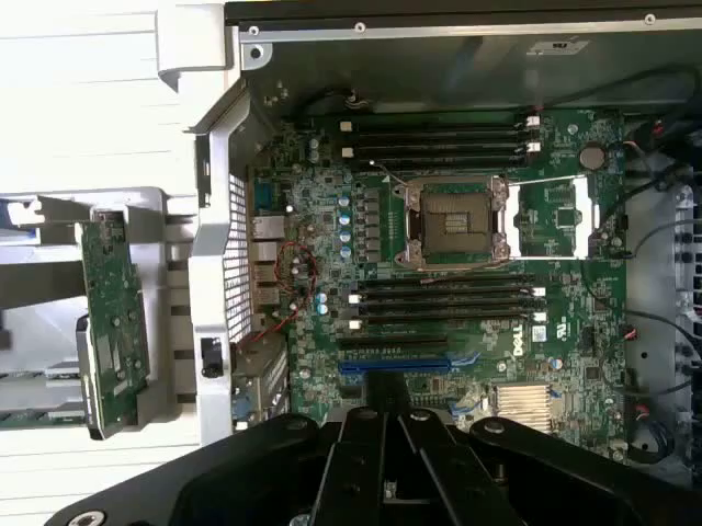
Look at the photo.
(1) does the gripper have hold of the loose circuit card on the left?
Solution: No, that card is sitting off to the left, away from the gripper.
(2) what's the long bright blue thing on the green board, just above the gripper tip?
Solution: an expansion card slot
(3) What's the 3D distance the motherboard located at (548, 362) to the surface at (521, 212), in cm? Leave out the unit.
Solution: 12.9
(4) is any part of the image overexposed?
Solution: Yes, the white surface on the left is blown out, especially near the top.
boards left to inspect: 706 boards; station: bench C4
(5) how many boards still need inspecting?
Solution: There are 706 boards left to inspect.
